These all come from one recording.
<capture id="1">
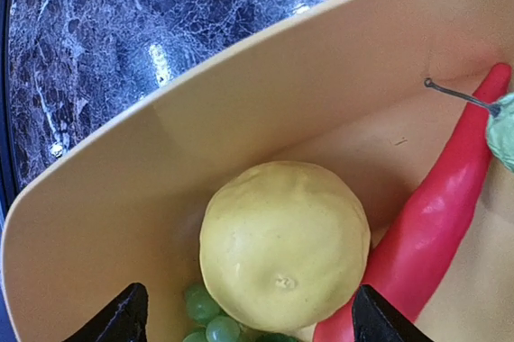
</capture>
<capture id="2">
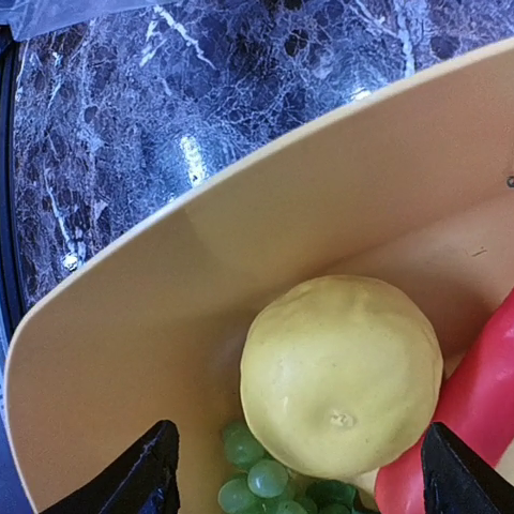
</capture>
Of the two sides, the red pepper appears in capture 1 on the right.
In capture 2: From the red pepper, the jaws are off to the left as seen in the photo.
